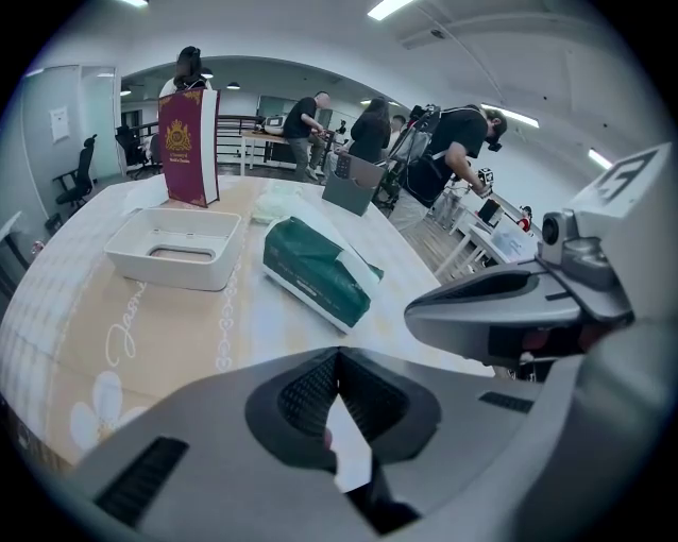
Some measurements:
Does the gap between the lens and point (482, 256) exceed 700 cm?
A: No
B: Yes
A
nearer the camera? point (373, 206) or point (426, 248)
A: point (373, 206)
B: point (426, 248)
A
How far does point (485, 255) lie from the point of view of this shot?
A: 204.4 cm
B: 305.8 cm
B
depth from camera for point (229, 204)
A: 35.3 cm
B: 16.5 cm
A
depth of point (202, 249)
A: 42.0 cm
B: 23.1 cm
B
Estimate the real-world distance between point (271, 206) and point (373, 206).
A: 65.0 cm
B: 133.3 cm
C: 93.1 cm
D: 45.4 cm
D
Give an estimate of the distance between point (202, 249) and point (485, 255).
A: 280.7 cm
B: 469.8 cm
B
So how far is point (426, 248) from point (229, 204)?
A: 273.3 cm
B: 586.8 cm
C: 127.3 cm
A
